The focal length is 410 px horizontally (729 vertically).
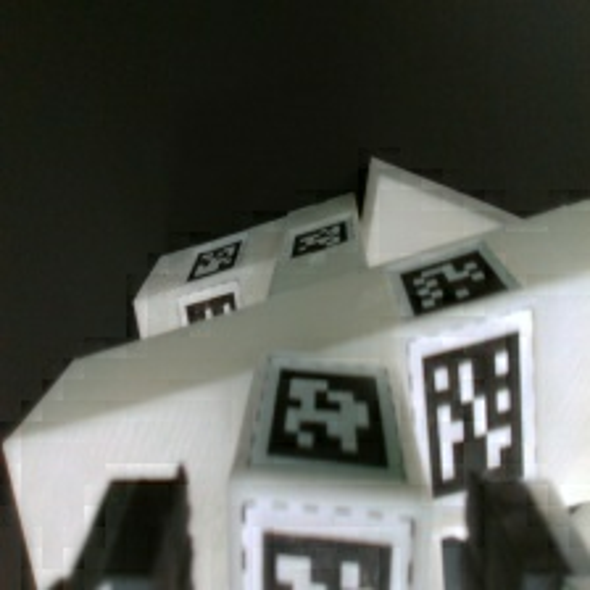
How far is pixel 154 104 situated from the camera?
179 millimetres

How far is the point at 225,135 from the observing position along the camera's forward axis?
179 millimetres

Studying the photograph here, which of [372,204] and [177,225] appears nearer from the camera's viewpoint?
[372,204]

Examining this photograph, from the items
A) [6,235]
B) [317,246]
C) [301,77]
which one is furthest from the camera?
[6,235]

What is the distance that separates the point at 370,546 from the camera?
0.198ft

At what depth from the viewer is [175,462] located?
95 mm

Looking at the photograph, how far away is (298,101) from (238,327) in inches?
3.37

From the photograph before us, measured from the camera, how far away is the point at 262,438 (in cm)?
6.8

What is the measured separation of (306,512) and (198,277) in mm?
116

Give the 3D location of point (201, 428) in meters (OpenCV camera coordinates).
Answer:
(-0.022, 0.017, 0.093)

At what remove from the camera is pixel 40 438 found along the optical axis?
0.097 m

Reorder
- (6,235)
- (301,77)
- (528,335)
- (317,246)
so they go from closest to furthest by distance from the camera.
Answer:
(528,335) → (317,246) → (301,77) → (6,235)

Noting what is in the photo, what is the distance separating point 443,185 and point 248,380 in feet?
0.384

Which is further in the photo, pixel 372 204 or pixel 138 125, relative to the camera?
pixel 138 125

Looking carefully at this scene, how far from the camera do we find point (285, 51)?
0.563 feet

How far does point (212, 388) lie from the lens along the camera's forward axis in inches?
3.60

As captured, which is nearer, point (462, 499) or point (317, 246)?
point (462, 499)

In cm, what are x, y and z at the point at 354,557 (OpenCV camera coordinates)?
(0.8, 2.2, 6.1)

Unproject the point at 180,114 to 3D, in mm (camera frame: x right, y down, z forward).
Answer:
(-51, -42, 179)

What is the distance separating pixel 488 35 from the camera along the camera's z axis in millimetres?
165

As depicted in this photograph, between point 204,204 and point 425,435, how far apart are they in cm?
12.5

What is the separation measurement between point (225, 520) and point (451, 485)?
5.1 cm
